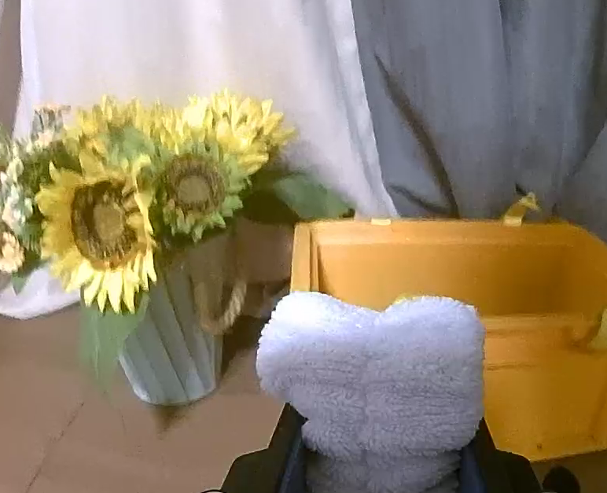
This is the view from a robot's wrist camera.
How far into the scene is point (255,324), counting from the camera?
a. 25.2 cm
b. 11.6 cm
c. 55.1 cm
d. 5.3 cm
c.
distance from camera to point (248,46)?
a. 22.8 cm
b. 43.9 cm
b.
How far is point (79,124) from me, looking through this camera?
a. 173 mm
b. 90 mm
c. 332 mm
c.
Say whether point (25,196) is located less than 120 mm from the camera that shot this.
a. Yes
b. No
b.
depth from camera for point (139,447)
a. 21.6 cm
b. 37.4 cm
b.
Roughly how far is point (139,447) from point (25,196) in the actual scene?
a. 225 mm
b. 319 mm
a.
